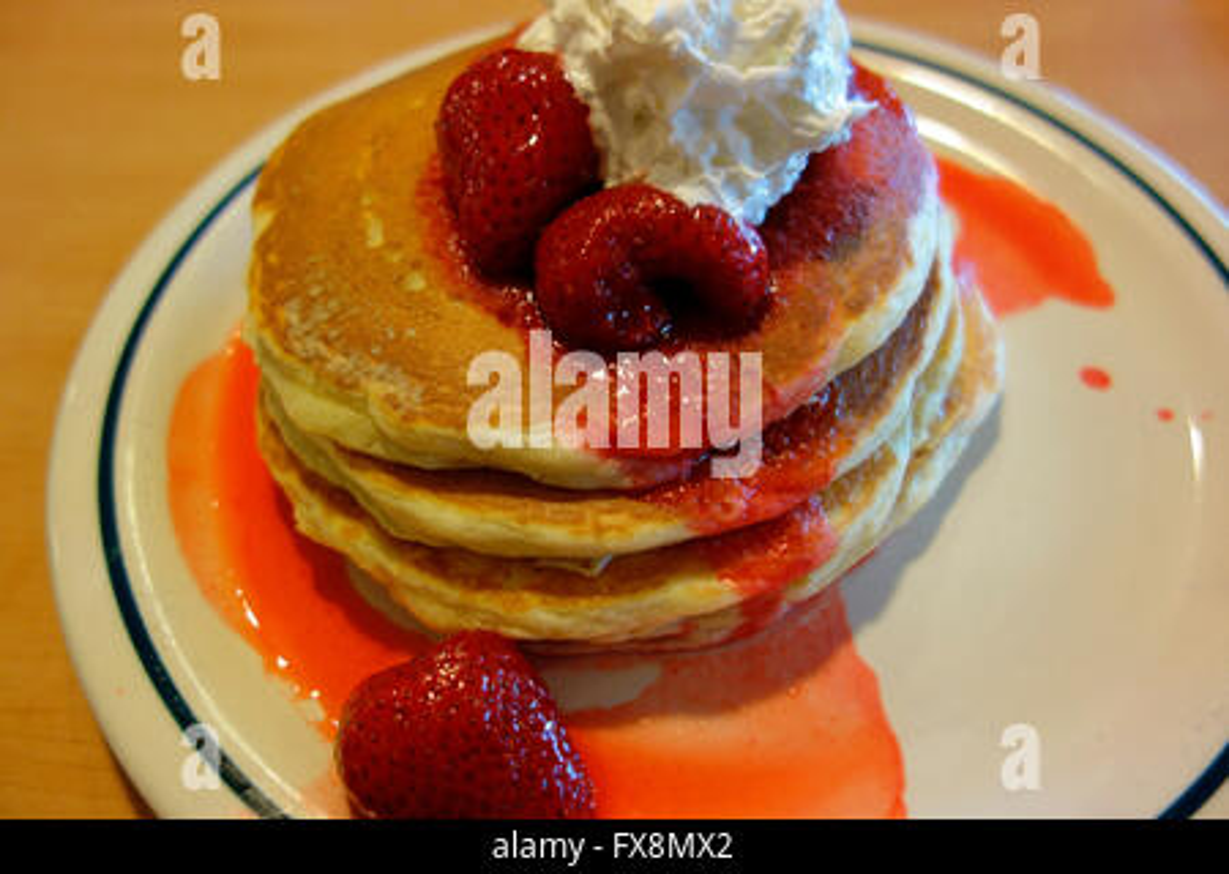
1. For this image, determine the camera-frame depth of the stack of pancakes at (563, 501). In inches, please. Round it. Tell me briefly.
About 9 inches from the camera.
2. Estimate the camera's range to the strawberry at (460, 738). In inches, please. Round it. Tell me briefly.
Roughly 9 inches from the viewpoint.
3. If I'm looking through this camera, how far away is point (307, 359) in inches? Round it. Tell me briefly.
Point (307, 359) sits about 10 inches away.
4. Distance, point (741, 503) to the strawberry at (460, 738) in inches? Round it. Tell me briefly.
About 2 inches, straight-line.
